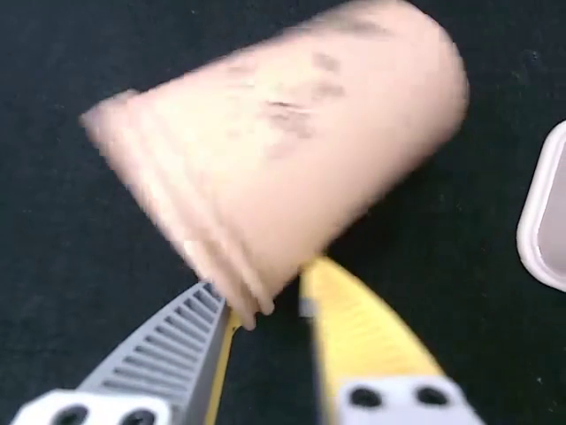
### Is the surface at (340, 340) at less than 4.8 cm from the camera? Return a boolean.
false

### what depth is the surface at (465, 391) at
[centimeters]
15.1

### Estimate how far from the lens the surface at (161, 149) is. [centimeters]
9.9

